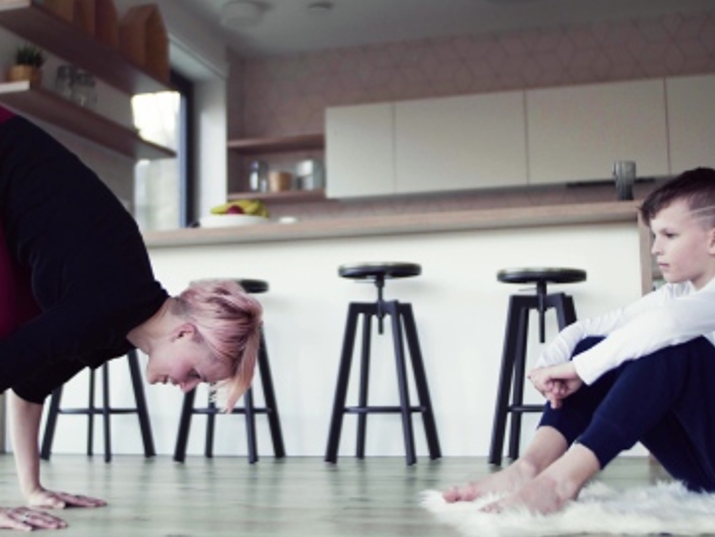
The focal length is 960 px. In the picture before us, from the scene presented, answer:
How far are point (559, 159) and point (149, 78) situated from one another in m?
2.49

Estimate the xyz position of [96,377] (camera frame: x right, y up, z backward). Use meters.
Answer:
(-1.07, -0.45, -3.87)

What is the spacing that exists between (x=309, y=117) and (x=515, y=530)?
531cm

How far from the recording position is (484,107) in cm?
596

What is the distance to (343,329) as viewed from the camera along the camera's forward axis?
3.69 metres

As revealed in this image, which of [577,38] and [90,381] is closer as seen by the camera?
[90,381]

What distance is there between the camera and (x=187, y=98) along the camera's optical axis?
6.37 meters

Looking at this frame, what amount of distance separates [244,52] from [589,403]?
526 centimetres

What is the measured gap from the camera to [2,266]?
1.71m

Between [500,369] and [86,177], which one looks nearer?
[86,177]

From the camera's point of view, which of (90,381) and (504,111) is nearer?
(90,381)

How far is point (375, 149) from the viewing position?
20.0ft

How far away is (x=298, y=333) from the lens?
12.2ft

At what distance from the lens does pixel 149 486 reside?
245cm

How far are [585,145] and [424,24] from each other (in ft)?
4.27

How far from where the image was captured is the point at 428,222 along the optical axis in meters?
3.47

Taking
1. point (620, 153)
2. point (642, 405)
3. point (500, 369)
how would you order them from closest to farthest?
1. point (642, 405)
2. point (500, 369)
3. point (620, 153)

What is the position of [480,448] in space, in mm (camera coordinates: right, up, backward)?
(445, -656, -3529)

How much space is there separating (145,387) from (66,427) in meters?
0.38

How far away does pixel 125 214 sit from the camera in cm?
176

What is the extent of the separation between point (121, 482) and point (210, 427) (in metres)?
1.01

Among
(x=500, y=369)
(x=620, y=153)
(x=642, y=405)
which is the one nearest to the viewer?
(x=642, y=405)

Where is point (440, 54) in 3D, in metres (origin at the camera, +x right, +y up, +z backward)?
(0.55, 1.41, -6.44)
